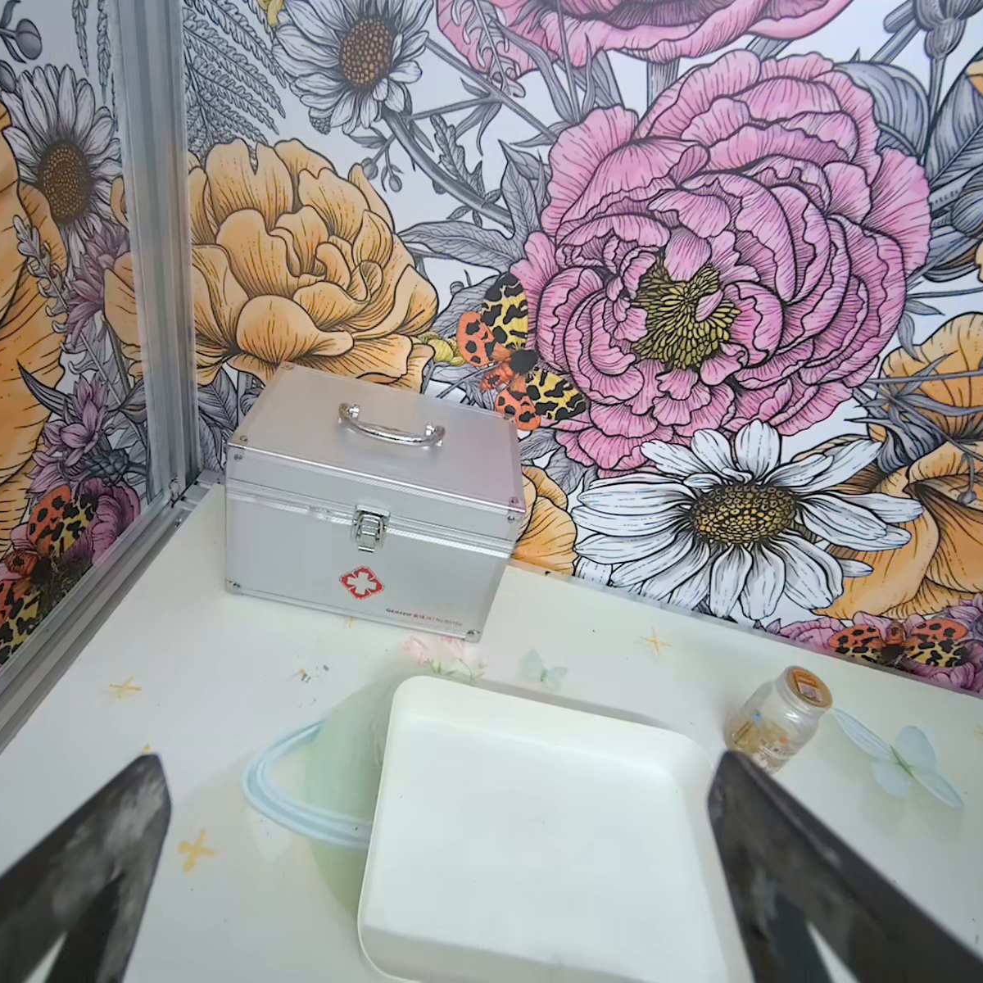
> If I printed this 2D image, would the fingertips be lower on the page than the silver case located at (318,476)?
yes
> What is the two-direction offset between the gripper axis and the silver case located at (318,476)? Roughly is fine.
4 inches to the left and 5 inches down
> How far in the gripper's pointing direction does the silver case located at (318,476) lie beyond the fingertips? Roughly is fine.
14 inches
